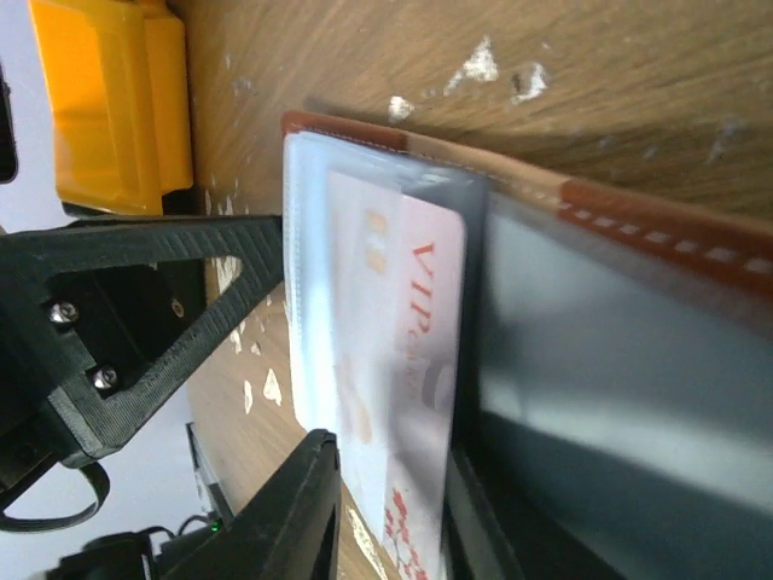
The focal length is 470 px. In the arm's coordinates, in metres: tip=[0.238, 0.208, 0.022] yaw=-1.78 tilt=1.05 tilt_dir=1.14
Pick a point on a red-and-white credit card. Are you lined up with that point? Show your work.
Red-and-white credit card: pixel (405, 351)
Going straight down, the gripper lands at: (397, 452)
Offset right in the picture ≈ 0.003 m
Offset up in the picture ≈ 0.023 m
Picture right, in the arm's axes = (cos(yaw), sin(yaw)) = (cos(-1.78), sin(-1.78)) = (-0.208, -0.978)
Picture up, in the arm's axes = (-sin(yaw), cos(yaw)) = (0.978, -0.208)
Move = offset right × picture right + offset up × picture up = 0.003 × (-0.208, -0.978) + 0.023 × (0.978, -0.208) = (0.022, -0.008) m
New position = tip + move = (0.238, 0.208) + (0.022, -0.008) = (0.260, 0.200) m
Length of the move = √(0.022² + (-0.008)²) = 0.023 m
Lined up (within 0.02 m)? 0.023 ≥ 0.02, so no
